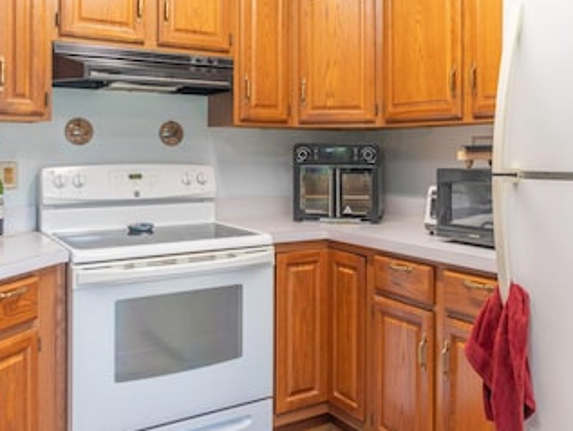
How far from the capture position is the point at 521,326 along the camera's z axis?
1394mm

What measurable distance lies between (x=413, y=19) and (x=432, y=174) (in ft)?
2.50

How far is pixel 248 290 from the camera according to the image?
8.07ft

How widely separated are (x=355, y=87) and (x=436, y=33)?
48cm

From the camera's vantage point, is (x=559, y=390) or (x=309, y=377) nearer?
(x=559, y=390)

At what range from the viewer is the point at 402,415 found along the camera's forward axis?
2.34m

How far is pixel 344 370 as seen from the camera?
265 centimetres

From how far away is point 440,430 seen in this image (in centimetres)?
217

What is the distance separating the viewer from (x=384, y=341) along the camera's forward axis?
2409 mm

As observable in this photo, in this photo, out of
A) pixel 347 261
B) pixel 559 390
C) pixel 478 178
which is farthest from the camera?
pixel 347 261

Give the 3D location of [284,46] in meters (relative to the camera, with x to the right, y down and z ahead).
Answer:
(-0.01, -0.80, 2.84)

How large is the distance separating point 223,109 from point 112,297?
1.04 meters

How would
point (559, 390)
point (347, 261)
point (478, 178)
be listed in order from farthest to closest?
point (347, 261)
point (478, 178)
point (559, 390)

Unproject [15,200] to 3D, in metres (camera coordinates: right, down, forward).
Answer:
(-1.10, -0.07, 2.60)

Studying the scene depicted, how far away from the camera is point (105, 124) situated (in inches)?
109

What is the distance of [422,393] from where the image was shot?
223cm

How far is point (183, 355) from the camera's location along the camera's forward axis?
2.37m

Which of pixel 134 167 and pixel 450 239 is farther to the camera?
pixel 134 167

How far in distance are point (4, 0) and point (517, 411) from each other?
215cm

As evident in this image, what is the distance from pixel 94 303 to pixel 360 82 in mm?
1476

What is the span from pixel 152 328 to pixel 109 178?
28.7 inches

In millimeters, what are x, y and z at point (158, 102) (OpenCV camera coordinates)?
(-594, -533, 2883)
